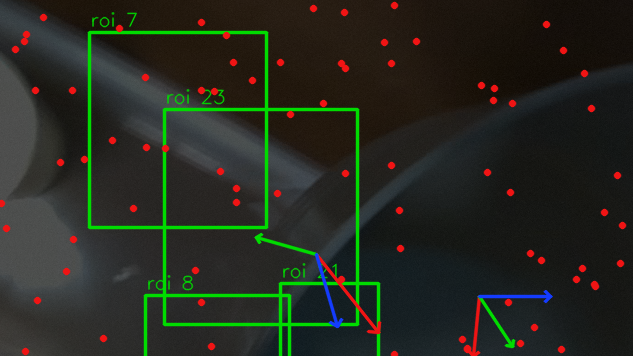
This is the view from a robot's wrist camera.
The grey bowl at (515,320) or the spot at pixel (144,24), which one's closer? grey bowl at (515,320)
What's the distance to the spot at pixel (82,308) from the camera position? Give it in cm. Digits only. 32.9
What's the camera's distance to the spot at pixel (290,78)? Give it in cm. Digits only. 35.7
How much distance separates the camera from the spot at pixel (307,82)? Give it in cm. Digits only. 35.9
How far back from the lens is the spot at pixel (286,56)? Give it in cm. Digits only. 35.7
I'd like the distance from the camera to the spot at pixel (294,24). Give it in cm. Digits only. 35.8
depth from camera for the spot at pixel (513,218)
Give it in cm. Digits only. 13.2
